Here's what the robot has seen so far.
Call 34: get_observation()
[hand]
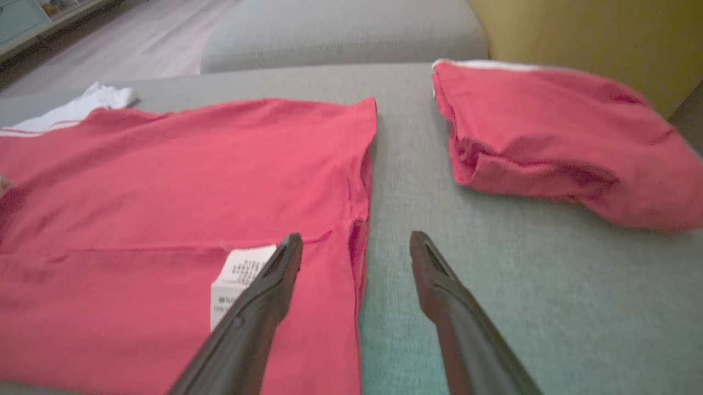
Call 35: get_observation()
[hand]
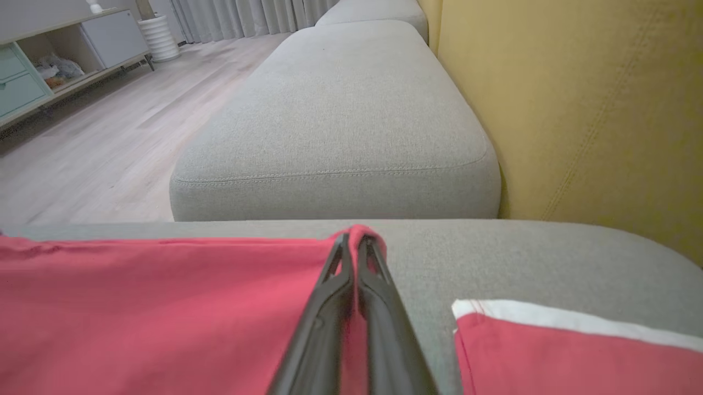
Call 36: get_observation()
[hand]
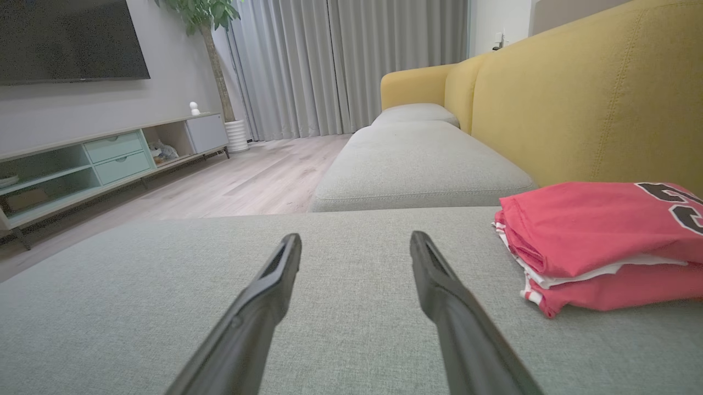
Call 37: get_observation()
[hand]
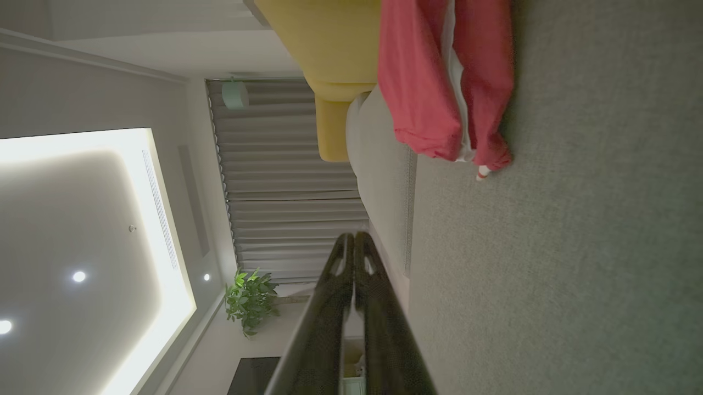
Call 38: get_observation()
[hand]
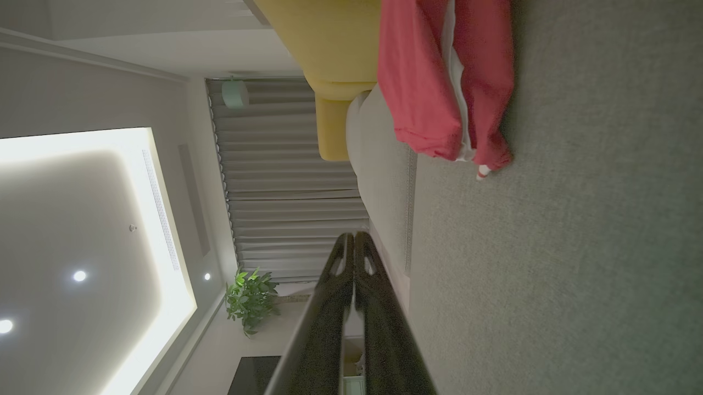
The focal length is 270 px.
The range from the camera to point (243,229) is 157.3 inches.
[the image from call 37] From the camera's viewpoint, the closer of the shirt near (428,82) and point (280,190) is the shirt near (428,82).
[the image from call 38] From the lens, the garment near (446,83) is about 6.8 inches away.
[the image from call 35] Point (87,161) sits 48.8 inches from the camera.
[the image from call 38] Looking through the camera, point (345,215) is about 157.5 inches away.
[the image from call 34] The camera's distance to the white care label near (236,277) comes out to 5.4 inches.
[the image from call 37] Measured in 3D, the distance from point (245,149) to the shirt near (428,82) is 150.0 inches.
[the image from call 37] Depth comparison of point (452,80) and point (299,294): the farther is point (299,294).
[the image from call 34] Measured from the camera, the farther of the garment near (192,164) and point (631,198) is the garment near (192,164).
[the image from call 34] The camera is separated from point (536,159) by 6.2 inches.
